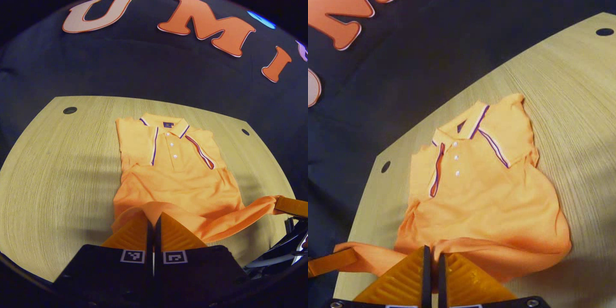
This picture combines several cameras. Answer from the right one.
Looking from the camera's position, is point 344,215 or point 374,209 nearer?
point 374,209

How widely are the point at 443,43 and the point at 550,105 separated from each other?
14.05 inches

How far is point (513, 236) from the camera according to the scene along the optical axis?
0.219 m

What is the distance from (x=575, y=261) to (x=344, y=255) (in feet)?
0.825

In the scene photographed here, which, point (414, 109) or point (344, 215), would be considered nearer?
point (414, 109)

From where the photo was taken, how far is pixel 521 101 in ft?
1.294

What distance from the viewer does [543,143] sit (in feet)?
0.972

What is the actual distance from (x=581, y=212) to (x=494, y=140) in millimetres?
213

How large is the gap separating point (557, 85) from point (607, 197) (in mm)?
268

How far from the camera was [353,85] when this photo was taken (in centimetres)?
57.4

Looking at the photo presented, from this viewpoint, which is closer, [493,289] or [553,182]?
[493,289]

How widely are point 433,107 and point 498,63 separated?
273 mm

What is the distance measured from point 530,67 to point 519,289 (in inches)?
20.07

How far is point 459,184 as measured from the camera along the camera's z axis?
13.74 inches

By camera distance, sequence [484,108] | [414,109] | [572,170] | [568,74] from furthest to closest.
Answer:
[414,109] → [484,108] → [568,74] → [572,170]

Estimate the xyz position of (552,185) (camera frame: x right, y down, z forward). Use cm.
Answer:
(11.1, 4.1, 23.5)

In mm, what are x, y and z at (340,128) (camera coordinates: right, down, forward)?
(-480, -122, 730)

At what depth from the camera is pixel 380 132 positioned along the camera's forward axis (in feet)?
2.535

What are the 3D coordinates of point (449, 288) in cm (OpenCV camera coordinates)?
(-0.4, 7.8, 8.6)

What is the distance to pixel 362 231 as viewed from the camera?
1.569 feet

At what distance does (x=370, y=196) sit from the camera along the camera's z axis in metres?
0.597

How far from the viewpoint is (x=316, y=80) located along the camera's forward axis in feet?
1.715

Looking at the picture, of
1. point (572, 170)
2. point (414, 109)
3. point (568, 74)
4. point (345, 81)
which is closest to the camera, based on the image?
point (572, 170)
